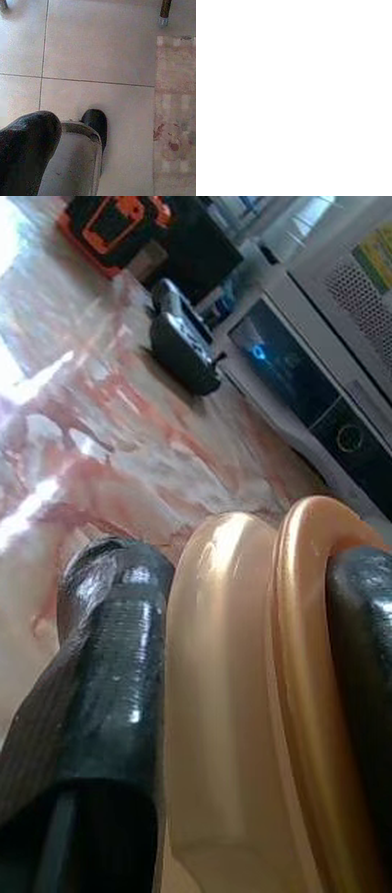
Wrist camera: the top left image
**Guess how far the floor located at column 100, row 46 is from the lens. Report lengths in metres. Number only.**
0.604

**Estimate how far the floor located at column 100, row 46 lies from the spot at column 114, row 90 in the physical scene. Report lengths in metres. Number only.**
0.117

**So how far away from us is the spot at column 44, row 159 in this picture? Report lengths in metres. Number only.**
0.090

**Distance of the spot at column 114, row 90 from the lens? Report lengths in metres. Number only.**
0.606

